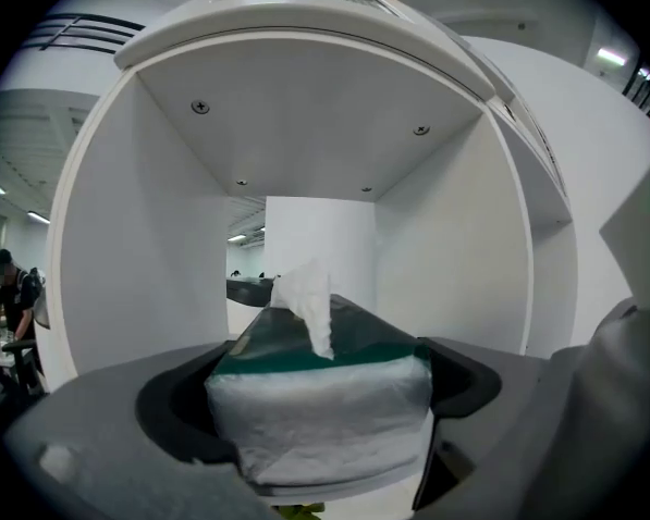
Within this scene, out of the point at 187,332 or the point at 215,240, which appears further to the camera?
the point at 215,240

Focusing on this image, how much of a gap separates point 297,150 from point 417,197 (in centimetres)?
14.4

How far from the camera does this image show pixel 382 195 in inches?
10.10

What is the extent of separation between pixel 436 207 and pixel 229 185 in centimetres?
26.5

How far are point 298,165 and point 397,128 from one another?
0.11m

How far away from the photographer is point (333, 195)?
26.5cm

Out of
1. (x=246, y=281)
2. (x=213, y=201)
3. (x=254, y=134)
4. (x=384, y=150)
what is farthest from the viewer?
(x=246, y=281)

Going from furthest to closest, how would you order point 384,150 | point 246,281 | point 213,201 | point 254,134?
point 246,281
point 213,201
point 384,150
point 254,134

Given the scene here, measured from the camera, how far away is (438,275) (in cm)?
14.6

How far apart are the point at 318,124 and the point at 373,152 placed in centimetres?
6.8

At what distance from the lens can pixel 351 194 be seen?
25.8 cm

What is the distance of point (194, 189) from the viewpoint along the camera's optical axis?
14.4cm

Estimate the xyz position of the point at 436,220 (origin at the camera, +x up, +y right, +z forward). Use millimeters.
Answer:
(41, 114, 148)

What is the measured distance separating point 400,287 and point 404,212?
101mm

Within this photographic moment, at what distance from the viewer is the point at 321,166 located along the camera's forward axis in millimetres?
183

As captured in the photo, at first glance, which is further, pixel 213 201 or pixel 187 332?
pixel 213 201

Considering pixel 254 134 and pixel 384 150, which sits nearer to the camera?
pixel 254 134

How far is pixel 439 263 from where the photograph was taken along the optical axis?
0.475ft

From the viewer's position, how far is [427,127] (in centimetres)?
10.9

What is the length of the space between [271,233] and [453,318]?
1418mm

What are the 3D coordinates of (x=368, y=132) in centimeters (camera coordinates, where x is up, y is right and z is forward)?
(11.6, 3.9, 12.5)

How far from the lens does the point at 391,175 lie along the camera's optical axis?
0.640 feet

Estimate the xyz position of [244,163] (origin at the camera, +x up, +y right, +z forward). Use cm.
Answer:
(11.2, -9.3, 16.4)
